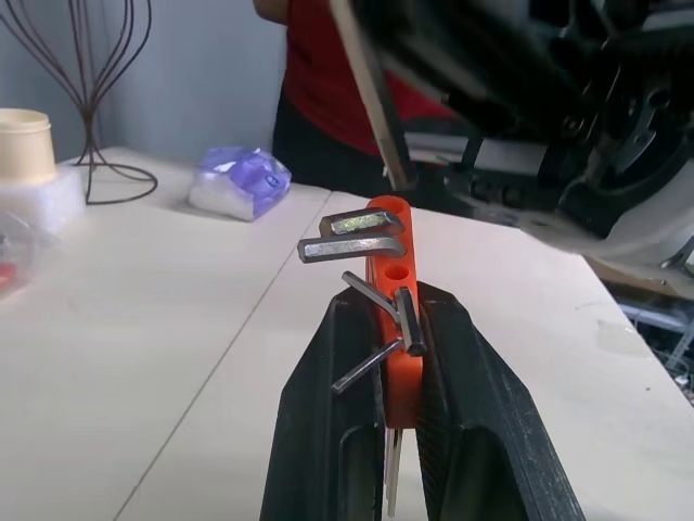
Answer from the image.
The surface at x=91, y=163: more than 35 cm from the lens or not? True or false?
True
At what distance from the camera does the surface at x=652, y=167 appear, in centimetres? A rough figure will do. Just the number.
10
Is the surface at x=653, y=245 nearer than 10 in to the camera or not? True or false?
True
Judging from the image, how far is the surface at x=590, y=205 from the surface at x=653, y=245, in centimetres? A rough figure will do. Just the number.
4
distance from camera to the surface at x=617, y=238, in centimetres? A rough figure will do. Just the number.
11
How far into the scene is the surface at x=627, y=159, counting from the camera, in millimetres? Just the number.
100
